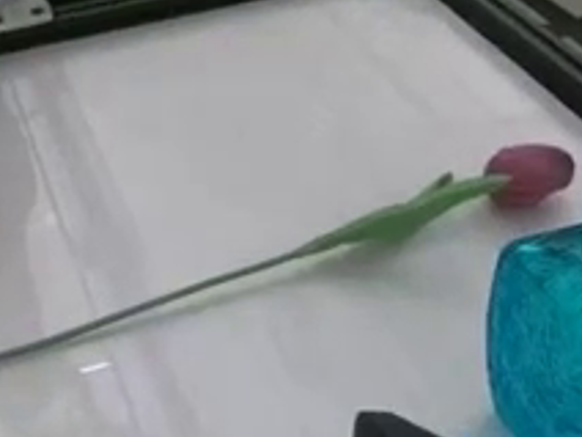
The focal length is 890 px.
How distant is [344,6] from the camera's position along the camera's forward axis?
69.0 centimetres

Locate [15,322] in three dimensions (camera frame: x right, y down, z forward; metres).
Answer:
(-0.139, 0.052, 0.431)

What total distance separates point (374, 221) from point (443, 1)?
0.271 metres

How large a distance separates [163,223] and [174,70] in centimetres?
15.7

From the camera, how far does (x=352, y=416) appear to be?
0.409m

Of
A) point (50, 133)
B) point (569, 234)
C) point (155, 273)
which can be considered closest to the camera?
point (569, 234)

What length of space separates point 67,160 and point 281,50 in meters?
0.183

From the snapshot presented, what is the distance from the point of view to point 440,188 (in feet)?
1.584

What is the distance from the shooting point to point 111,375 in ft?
1.354

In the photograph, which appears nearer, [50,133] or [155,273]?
[155,273]

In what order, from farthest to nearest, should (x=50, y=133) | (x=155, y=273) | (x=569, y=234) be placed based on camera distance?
(x=50, y=133) → (x=155, y=273) → (x=569, y=234)

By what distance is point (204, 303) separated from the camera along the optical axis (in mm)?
453

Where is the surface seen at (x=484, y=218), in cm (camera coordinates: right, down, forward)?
(10.0, 0.1, 51.7)

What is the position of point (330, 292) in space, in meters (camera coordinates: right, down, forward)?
(0.018, 0.038, 0.467)

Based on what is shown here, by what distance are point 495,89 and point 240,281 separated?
0.240 metres

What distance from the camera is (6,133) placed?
551 mm

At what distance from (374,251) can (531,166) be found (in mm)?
93

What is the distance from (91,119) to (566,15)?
207.4 cm

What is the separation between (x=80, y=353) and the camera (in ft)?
1.382

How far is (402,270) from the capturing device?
483mm

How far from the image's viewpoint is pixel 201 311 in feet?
1.474

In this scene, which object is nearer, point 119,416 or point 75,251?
point 119,416
